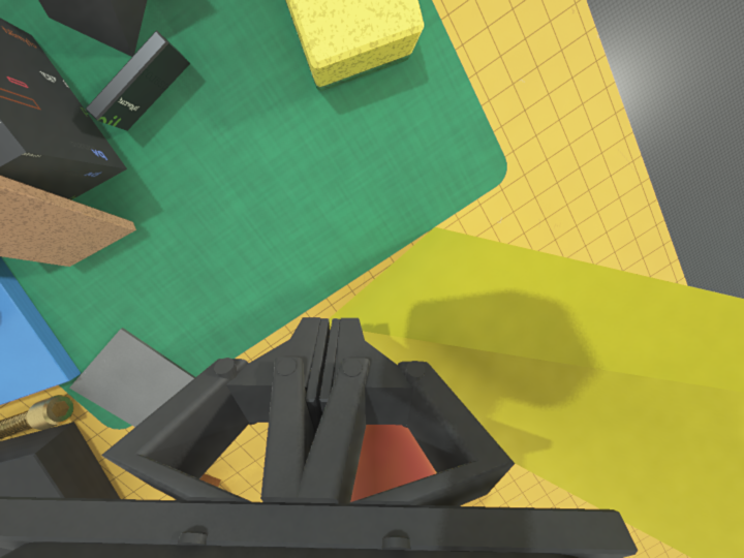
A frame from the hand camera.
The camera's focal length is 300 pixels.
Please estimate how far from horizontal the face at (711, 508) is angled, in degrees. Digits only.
62
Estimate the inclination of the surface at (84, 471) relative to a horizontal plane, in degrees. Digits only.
90
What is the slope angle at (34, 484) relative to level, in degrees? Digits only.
0
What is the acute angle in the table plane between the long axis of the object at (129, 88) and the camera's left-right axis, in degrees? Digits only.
42
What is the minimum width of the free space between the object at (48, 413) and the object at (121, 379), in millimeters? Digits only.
6
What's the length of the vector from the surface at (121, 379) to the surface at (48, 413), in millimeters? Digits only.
40
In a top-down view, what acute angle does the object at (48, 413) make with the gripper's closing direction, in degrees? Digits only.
19
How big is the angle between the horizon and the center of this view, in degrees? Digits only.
75
